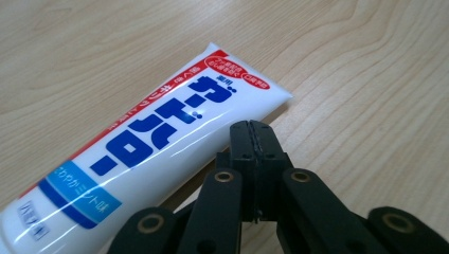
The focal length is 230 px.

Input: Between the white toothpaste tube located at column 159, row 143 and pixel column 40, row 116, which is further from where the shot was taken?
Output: Pixel column 40, row 116.
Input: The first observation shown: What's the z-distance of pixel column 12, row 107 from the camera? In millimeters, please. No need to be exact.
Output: 146mm.
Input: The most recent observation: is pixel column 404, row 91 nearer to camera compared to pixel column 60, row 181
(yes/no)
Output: No.
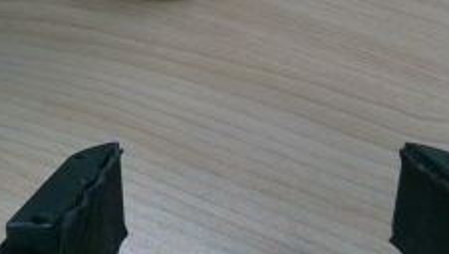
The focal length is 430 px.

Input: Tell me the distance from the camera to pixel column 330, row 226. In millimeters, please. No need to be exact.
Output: 139mm.
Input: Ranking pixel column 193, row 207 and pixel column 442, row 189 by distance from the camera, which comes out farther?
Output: Pixel column 193, row 207.
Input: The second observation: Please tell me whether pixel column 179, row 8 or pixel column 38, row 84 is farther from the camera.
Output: Pixel column 179, row 8.
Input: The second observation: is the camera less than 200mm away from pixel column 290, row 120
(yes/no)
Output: Yes.
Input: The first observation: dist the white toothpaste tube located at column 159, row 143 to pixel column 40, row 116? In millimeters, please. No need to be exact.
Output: 97mm.
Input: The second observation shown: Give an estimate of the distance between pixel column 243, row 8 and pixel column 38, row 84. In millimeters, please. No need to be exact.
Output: 99mm.
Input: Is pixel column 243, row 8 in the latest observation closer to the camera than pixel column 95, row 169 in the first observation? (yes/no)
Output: No.
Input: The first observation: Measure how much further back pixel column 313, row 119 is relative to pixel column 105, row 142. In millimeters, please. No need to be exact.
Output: 28mm.
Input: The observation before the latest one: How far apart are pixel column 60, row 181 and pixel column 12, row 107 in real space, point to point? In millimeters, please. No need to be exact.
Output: 99mm.
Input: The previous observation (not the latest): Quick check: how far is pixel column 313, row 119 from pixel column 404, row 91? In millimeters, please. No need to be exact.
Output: 56mm.
